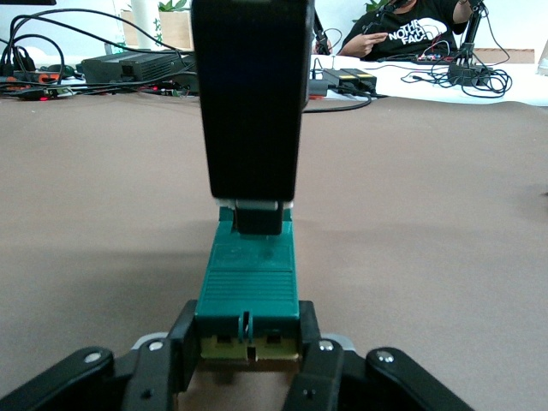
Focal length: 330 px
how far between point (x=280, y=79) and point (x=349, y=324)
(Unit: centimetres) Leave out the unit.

12

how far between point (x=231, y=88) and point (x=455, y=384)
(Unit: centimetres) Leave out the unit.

15

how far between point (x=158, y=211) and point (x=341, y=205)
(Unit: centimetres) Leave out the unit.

14

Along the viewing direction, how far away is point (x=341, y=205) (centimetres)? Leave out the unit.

27

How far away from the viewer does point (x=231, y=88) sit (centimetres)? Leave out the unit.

11

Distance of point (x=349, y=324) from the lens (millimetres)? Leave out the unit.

166

